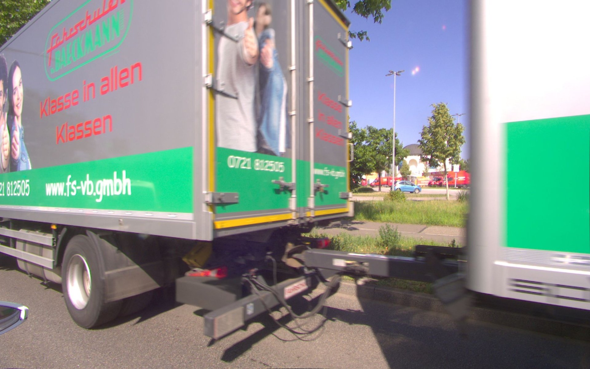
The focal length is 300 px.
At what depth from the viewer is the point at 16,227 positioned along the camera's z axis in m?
5.10

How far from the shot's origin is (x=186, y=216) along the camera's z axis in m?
2.18

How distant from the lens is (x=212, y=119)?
2.11 metres

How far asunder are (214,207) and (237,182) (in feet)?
1.23

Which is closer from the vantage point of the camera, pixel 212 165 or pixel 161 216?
pixel 212 165

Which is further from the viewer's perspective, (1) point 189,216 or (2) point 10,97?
(2) point 10,97

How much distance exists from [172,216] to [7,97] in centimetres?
449

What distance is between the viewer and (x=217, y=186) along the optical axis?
1.98 metres

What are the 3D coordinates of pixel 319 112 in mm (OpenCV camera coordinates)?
(262, -804, 3233)

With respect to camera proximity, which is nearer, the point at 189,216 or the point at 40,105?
the point at 189,216

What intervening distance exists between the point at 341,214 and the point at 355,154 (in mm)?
804

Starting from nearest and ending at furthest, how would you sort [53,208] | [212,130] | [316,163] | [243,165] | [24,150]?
[212,130] < [243,165] < [316,163] < [53,208] < [24,150]

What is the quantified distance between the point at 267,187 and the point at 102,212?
1.72 metres

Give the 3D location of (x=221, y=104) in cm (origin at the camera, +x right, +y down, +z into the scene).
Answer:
(-48, -53, 194)

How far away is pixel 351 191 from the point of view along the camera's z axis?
4005 mm

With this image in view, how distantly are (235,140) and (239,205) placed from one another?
0.46 meters

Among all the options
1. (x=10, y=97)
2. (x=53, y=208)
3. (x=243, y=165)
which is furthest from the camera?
(x=10, y=97)

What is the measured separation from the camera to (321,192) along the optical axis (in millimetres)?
3256

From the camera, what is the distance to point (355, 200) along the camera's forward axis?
407 centimetres

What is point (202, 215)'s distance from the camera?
2.13 meters

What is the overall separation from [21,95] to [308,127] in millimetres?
4279

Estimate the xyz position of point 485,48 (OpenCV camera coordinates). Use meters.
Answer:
(0.71, -0.51, 1.12)

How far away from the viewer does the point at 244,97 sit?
2.27 m
